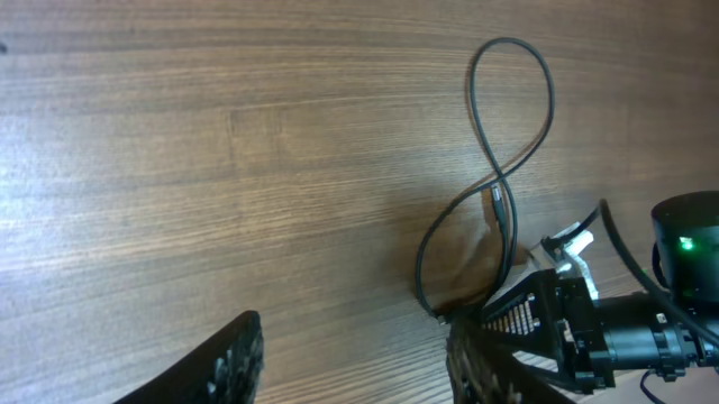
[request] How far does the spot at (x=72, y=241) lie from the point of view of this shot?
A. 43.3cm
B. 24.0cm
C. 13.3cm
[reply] B. 24.0cm
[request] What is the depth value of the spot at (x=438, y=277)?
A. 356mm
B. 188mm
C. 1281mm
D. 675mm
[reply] A. 356mm
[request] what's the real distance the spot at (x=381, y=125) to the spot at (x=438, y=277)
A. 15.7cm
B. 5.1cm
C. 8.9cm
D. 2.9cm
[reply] A. 15.7cm
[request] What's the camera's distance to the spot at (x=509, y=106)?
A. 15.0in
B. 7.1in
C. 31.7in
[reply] A. 15.0in
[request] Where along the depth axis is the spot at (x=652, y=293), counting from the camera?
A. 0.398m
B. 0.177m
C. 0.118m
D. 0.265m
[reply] D. 0.265m
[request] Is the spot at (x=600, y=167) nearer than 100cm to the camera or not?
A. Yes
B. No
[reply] A. Yes
